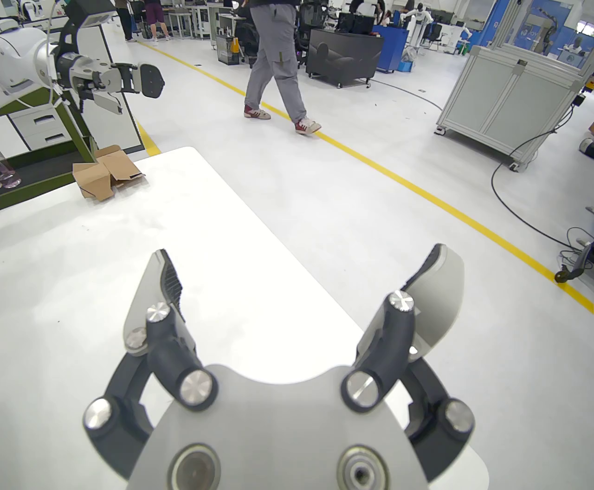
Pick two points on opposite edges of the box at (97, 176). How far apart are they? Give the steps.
True size: about 14.4 cm
Endpoints: (80, 187), (129, 158)
Size in the image = sqrt((129 - 80)^2 + (187 - 158)^2) = 57 px
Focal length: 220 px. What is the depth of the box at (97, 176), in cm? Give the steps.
Distance from the camera = focal length * true size / size in the image = 220 * 14.4 / 57 = 55.6 cm
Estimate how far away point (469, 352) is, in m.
0.95
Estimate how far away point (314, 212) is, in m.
1.46
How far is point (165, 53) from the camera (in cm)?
296.4
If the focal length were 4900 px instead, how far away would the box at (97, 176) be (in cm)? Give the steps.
Distance from the camera = focal length * true size / size in the image = 4900 * 14.4 / 57 = 1237.9 cm
